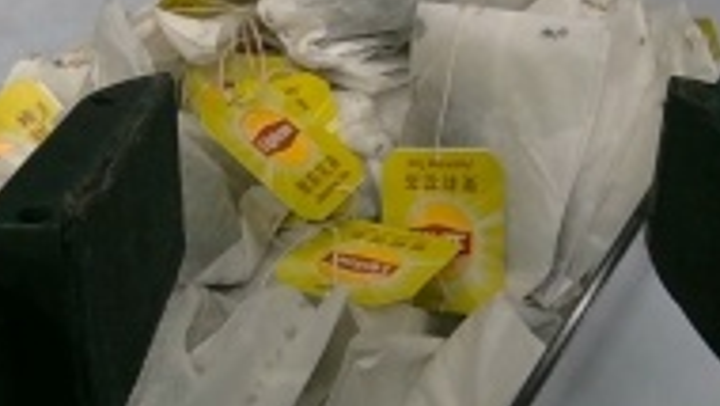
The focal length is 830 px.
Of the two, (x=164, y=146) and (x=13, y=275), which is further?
(x=164, y=146)

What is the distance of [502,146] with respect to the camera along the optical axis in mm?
164

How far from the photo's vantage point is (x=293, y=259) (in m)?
0.157

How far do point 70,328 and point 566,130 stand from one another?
111mm

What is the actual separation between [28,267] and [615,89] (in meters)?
0.118

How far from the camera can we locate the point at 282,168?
6.38 inches

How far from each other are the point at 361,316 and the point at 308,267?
1.7 centimetres

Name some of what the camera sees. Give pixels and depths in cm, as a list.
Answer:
- tea bags (384, 123): 18.4 cm

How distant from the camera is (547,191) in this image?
0.160 m

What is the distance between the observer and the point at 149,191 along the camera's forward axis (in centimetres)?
8.9

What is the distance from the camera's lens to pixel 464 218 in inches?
6.56

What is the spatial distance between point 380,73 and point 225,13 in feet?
0.137

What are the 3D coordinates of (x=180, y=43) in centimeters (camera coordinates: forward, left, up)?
(18.5, 4.1, 3.6)

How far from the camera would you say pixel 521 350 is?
0.493 ft

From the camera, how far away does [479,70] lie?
0.164 meters

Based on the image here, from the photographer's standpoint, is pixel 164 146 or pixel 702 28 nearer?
pixel 164 146

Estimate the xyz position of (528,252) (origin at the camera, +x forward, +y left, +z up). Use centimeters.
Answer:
(16.2, -3.2, -0.9)

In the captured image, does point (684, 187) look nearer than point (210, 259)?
Yes
